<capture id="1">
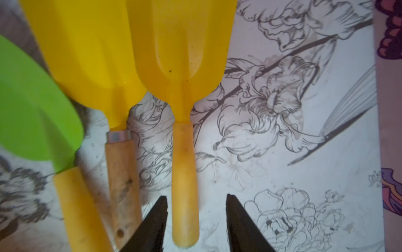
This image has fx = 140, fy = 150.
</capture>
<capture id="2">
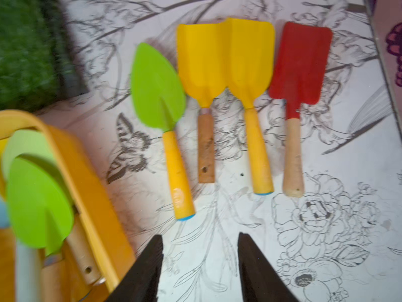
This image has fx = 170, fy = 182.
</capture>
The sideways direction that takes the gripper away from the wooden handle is left.
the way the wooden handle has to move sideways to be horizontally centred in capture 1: right.
